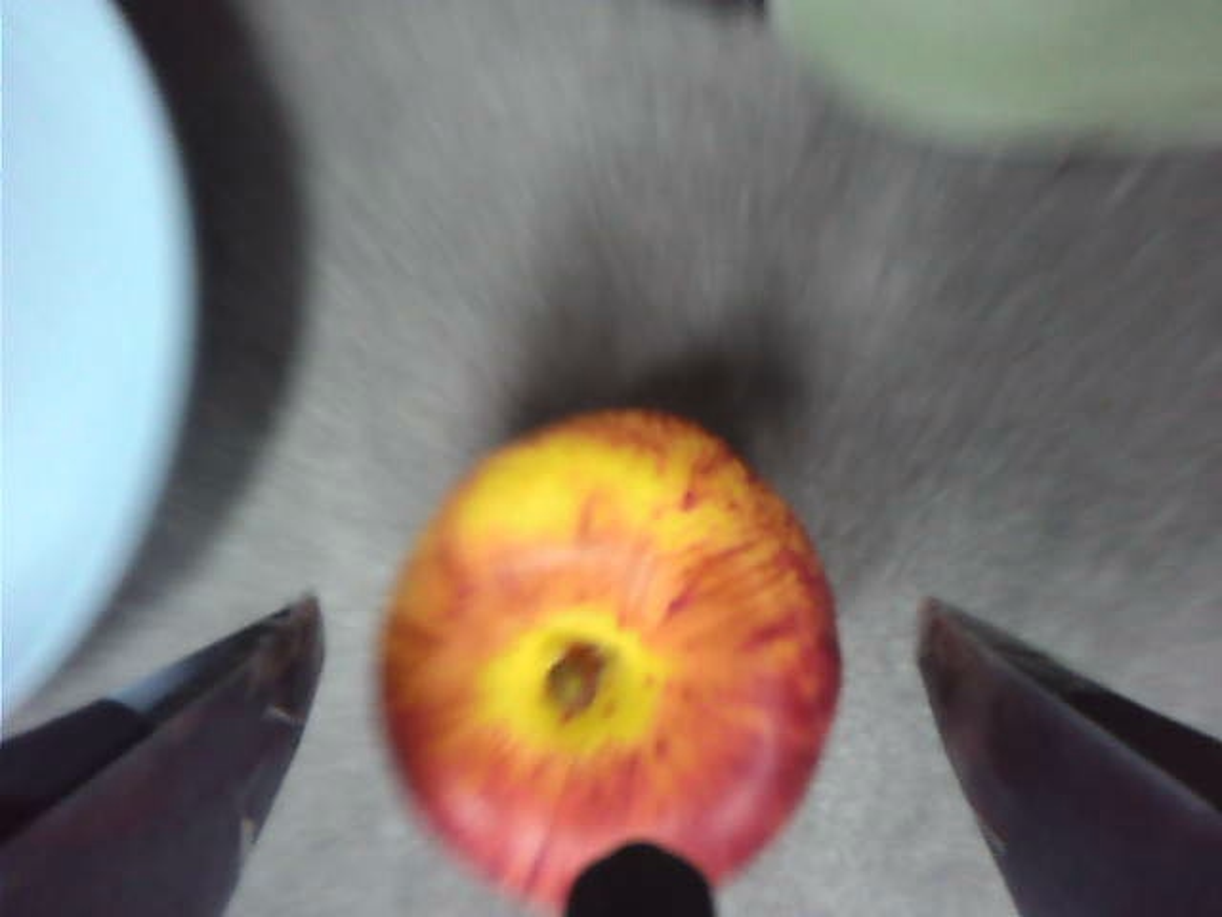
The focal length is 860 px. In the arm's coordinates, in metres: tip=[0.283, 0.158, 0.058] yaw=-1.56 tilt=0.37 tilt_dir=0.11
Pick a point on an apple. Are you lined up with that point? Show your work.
Apple: pixel (613, 658)
Going straight down, the gripper lands at: (625, 622)
Gap right in the picture ≈ -0.001 m
Gap up in the picture ≈ -0.002 m
Picture right, in the arm's axes = (cos(yaw), sin(yaw)) = (cos(-1.56), sin(-1.56)) = (0.011, -1.000)
Picture up, in the arm's axes = (-sin(yaw), cos(yaw)) = (1.000, 0.011)
Move = gap right × picture right + gap up × picture up = -0.001 × (0.011, -1.000) + (-0.002) × (1.000, 0.011) = (-0.002, 0.001) m
Target = tip + move = (0.283, 0.158) + (-0.002, 0.001) = (0.281, 0.159) m
Length of the move = √((-0.002)² + 0.001²) = 0.002 m
Lined up (within 0.02 m)? 0.002 < 0.02, so yes
